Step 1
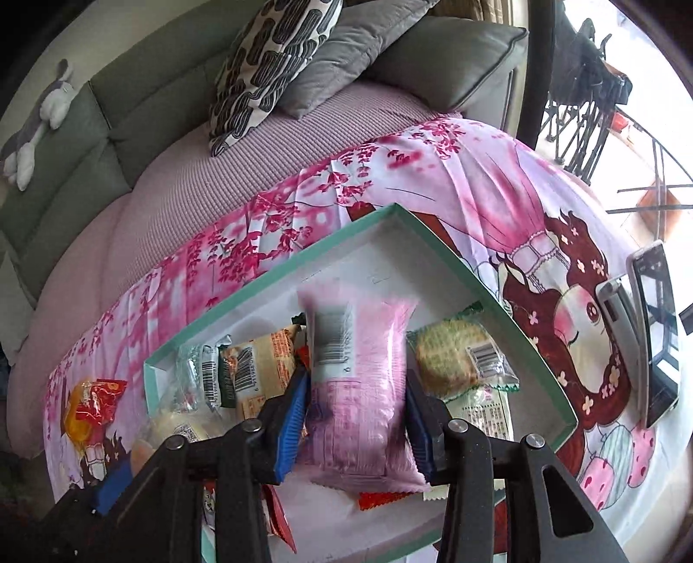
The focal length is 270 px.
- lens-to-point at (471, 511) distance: 0.043 meters.
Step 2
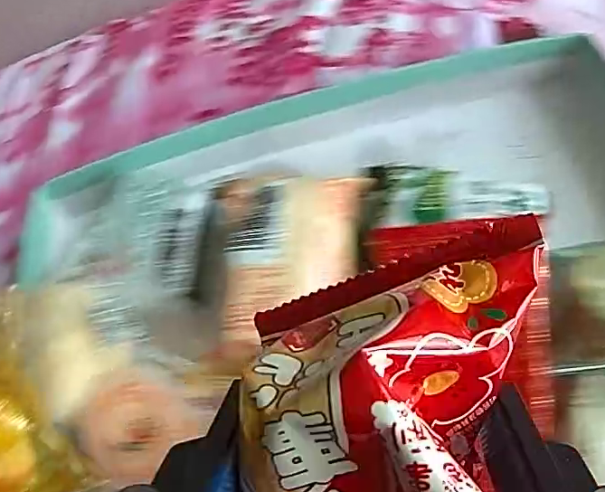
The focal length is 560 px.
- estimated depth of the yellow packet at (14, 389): 0.143 meters.
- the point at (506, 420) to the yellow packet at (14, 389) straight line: 0.132 meters.
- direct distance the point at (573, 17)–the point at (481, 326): 0.263 meters.
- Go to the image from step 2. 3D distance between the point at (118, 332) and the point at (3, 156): 0.214 meters.
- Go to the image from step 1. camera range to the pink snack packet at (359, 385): 0.102 meters.
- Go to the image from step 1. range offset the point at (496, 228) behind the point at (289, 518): 0.074 meters.
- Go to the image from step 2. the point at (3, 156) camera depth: 0.331 meters.
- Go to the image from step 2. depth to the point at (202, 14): 0.346 meters.
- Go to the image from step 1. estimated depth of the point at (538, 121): 0.609 meters.
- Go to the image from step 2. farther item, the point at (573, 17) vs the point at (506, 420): The point at (573, 17).
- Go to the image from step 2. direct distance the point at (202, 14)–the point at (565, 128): 0.242 meters.
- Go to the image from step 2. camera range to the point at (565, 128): 0.240 meters.
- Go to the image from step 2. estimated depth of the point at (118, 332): 0.191 meters.
